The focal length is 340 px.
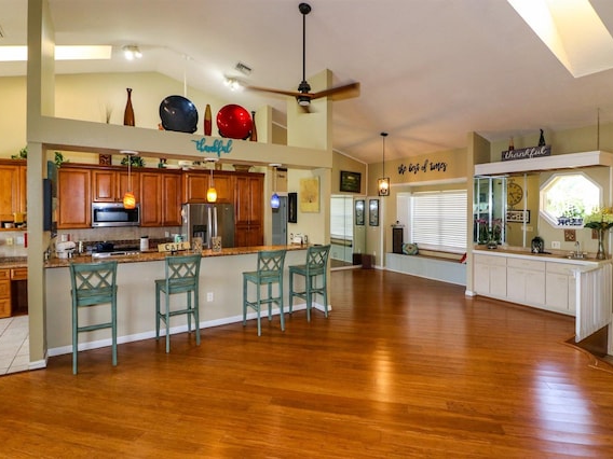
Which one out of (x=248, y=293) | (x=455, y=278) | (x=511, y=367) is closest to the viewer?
(x=511, y=367)

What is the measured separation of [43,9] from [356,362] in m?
4.53

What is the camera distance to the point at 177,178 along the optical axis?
654 cm

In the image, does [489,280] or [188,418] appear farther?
[489,280]

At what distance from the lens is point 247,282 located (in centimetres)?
473

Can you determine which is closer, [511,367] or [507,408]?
[507,408]

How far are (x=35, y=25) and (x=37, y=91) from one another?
0.60m

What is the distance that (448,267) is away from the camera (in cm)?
722

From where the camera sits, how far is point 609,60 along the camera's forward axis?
147 inches

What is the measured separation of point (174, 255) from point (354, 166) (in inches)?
236

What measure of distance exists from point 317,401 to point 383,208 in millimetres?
6703

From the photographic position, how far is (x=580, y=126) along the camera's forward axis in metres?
5.19

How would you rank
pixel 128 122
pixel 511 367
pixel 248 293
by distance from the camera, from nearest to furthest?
1. pixel 511 367
2. pixel 128 122
3. pixel 248 293

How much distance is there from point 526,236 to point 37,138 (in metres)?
6.94

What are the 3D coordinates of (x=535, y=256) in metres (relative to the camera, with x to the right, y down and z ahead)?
(3.55, 0.43, 5.22)

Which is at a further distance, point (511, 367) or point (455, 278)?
point (455, 278)

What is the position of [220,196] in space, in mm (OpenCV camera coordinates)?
(-1710, -658, 6906)

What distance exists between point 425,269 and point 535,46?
5.05 meters

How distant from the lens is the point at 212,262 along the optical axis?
4.56 meters

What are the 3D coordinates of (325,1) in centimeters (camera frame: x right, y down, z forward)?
(19, -233, 350)

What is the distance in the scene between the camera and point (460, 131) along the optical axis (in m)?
6.09

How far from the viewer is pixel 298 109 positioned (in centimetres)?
564

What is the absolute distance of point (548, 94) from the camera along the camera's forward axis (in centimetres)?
444
